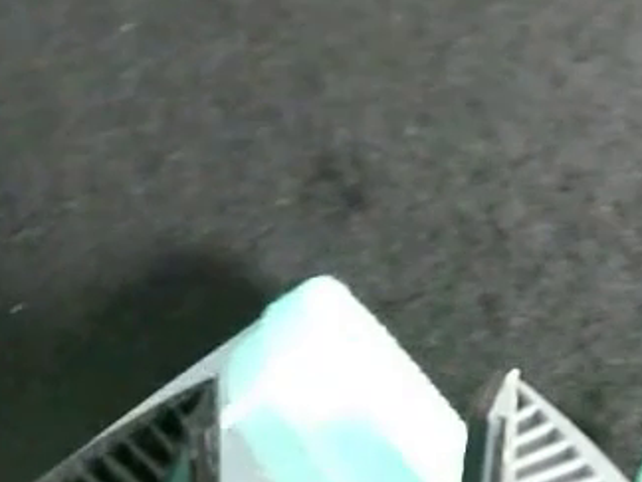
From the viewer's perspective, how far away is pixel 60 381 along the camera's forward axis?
0.590 ft

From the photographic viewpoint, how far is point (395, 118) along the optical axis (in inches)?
6.62

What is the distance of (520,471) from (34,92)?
112 millimetres

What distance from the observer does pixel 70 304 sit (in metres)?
0.176

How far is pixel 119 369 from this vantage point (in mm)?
179

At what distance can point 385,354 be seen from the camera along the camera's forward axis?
17.6cm

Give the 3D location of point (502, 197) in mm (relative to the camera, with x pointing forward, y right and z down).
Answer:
(171, 34, -8)

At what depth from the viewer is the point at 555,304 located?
17.6 centimetres

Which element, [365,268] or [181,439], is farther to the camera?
[365,268]

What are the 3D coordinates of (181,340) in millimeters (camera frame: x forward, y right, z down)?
(178, -28, 20)

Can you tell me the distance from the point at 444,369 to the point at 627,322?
0.036 metres

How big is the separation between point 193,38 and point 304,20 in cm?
2.0

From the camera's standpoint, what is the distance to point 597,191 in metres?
0.171

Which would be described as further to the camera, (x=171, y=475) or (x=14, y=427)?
(x=14, y=427)

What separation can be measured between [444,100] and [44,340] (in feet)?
0.298

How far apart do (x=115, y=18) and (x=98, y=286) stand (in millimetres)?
51

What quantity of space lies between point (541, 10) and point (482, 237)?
1.66 inches

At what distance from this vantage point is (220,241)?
174 mm

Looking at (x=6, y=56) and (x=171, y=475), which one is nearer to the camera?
(x=171, y=475)

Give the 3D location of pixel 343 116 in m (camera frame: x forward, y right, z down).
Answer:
(0.168, 0.004, -0.023)

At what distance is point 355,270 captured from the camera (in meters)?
0.175
